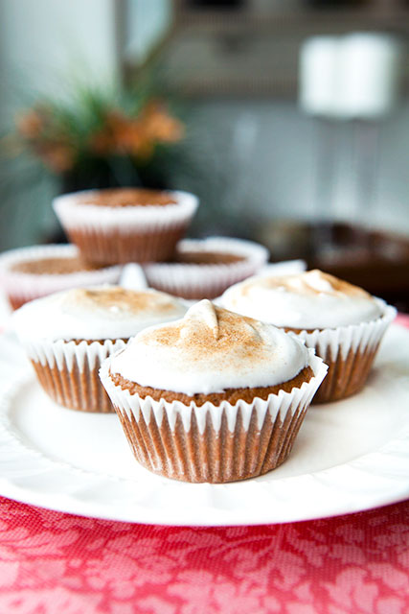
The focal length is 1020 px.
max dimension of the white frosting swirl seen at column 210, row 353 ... 6.1 cm
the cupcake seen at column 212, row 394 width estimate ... 6.3 cm
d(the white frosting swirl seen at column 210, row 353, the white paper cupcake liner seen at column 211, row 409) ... 1.8 cm
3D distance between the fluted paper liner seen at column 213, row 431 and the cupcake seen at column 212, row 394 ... 1.2 cm
